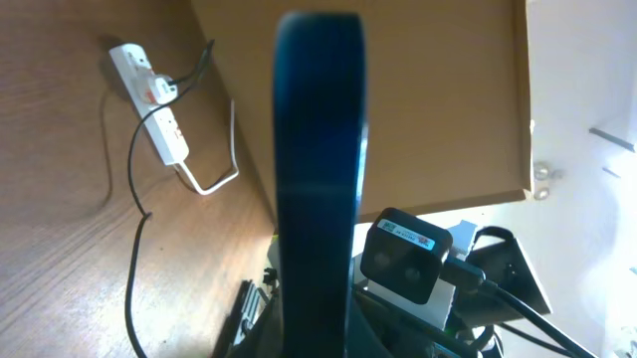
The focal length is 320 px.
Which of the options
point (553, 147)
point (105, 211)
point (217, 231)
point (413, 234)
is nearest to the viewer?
point (413, 234)

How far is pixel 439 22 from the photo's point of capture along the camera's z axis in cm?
79.8

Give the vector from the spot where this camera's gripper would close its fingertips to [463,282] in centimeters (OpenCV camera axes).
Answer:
(8.2, 2.4, 8.5)

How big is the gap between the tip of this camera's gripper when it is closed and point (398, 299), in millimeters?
129

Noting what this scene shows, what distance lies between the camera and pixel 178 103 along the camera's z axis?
669mm

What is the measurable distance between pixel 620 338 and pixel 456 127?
3387 mm

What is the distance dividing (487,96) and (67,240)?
926 mm

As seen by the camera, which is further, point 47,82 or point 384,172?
point 384,172

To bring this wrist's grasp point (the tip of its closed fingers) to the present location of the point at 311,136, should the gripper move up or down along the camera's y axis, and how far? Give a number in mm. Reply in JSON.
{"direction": "up", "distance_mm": 40}

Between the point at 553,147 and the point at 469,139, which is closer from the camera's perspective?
the point at 469,139

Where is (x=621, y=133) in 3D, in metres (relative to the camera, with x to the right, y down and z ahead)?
(2.187, -0.332, 2.313)

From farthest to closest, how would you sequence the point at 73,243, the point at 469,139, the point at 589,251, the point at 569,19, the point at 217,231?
the point at 589,251 > the point at 569,19 > the point at 469,139 > the point at 217,231 > the point at 73,243

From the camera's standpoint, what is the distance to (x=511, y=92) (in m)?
0.843

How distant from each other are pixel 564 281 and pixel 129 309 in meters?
3.339

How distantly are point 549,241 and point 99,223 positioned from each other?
311.5cm

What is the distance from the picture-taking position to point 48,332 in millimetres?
329

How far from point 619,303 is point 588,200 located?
104.8cm

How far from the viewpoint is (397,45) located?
2.700ft

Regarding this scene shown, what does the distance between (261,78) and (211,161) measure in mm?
301

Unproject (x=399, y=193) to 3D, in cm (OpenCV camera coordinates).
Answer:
(24.1, 4.1, 97.0)

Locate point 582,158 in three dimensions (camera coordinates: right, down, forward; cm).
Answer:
(197.4, -15.8, 239.3)

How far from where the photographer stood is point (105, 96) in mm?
477

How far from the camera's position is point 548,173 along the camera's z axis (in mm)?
2453

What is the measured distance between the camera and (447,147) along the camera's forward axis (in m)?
0.908

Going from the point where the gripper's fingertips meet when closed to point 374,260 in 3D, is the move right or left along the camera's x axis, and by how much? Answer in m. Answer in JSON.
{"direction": "right", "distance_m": 0.033}

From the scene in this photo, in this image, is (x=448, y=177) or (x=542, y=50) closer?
(x=448, y=177)

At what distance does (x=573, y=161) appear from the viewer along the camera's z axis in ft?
7.900
